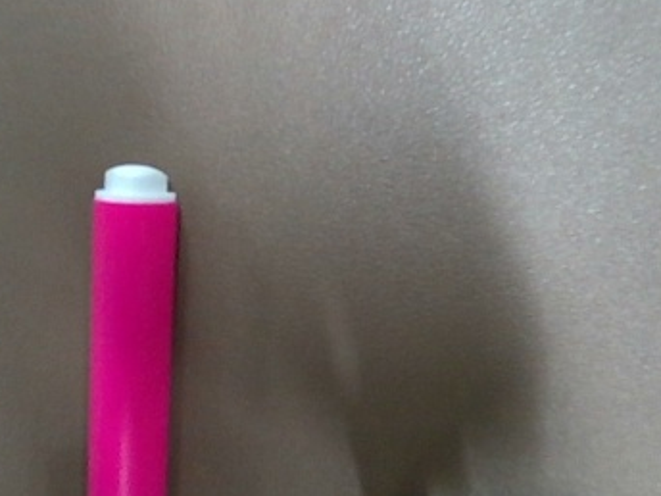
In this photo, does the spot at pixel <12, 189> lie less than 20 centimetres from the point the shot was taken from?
yes
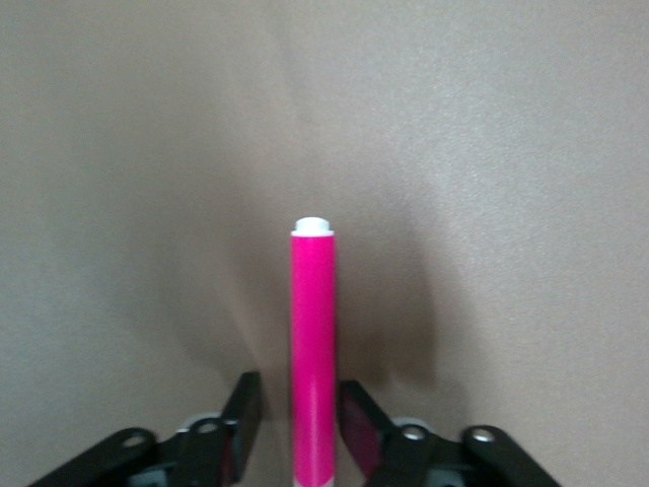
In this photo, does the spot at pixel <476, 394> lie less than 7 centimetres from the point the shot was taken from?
no
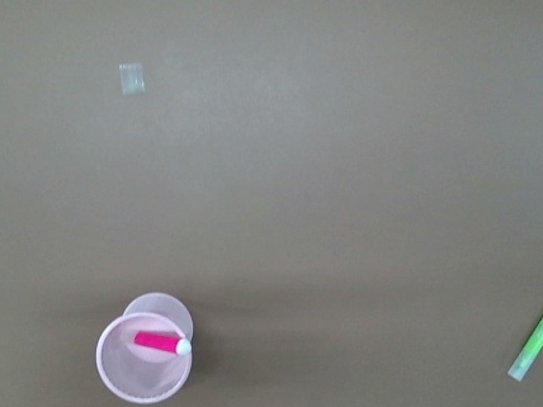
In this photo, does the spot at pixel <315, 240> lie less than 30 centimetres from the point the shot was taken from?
no
